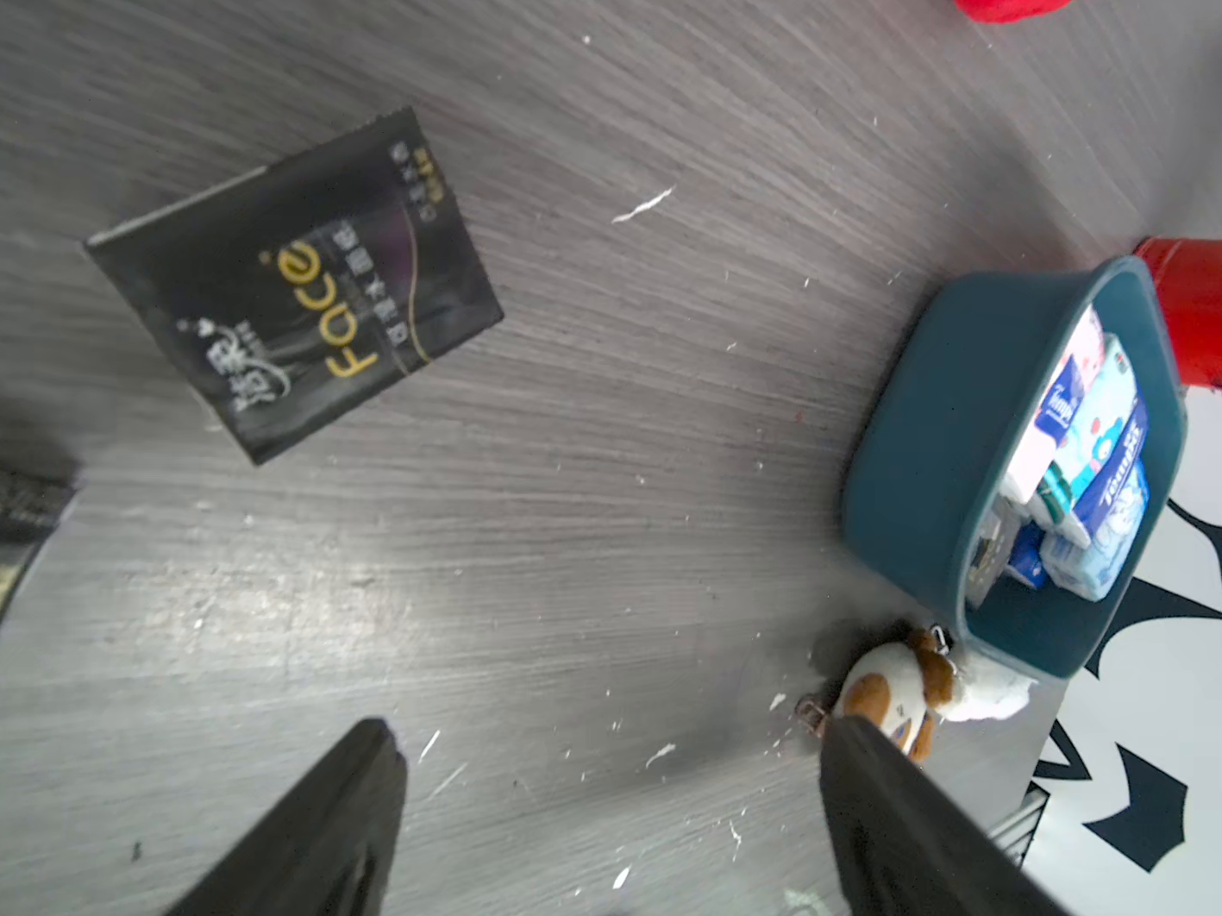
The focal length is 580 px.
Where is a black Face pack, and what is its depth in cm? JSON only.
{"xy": [295, 285], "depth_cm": 11.2}
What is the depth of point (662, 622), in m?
0.229
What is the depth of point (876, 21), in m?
0.208
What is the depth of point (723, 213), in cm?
19.3
